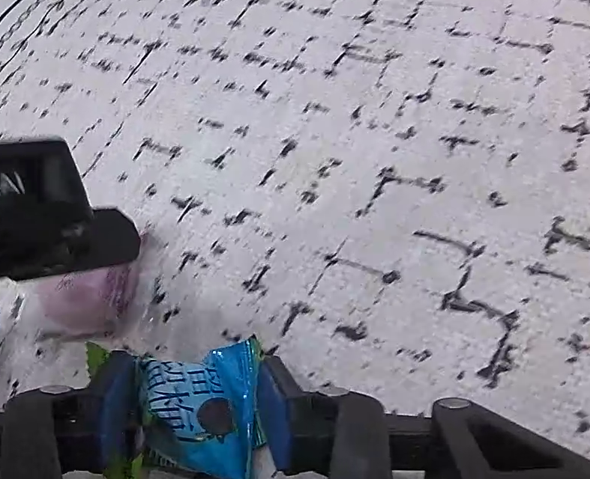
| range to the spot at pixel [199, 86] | 10.1 inches |
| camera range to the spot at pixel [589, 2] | 8.5 inches |
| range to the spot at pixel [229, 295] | 7.5 inches |
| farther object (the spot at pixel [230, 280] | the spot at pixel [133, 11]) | The spot at pixel [133, 11] |
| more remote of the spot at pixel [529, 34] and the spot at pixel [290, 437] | The spot at pixel [529, 34] |
